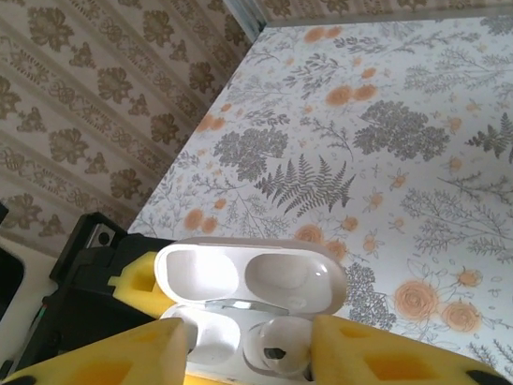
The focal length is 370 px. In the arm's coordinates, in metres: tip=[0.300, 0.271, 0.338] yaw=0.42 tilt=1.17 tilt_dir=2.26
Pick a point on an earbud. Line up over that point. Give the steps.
Earbud: at (277, 344)
Where the gripper would land: (269, 342)
Error right in the picture ~ 0.002 m
Error up in the picture ~ -0.001 m
Picture right, in the arm's axes = (cos(yaw), sin(yaw)) = (cos(0.42), sin(0.42)) = (0.913, 0.408)
Picture up, in the arm's axes = (-sin(yaw), cos(yaw)) = (-0.408, 0.913)
Move = error right * picture right + error up * picture up = 0.002 * (0.913, 0.408) + (-0.001) * (-0.408, 0.913) = (0.002, 0.000) m
New position = tip + move = (0.300, 0.271) + (0.002, 0.000) = (0.302, 0.271) m
Length of the move = sqrt(0.002**2 + 0.000**2) = 0.002 m
Lined up to begin with (within 0.02 m)? 0.002 < 0.02, so yes
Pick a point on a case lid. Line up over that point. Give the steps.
Case lid: at (292, 275)
Where the gripper would land: (269, 342)
Error right in the picture ~ 0.010 m
Error up in the picture ~ 0.015 m
Picture right, in the arm's axes = (cos(yaw), sin(yaw)) = (cos(0.42), sin(0.42)) = (0.913, 0.408)
Picture up, in the arm's axes = (-sin(yaw), cos(yaw)) = (-0.408, 0.913)
Move = error right * picture right + error up * picture up = 0.010 * (0.913, 0.408) + 0.015 * (-0.408, 0.913) = (0.003, 0.018) m
New position = tip + move = (0.300, 0.271) + (0.003, 0.018) = (0.303, 0.289) m
Length of the move = sqrt(0.003**2 + 0.018**2) = 0.018 m
Lined up to begin with (within 0.02 m)? 0.018 < 0.02, so yes
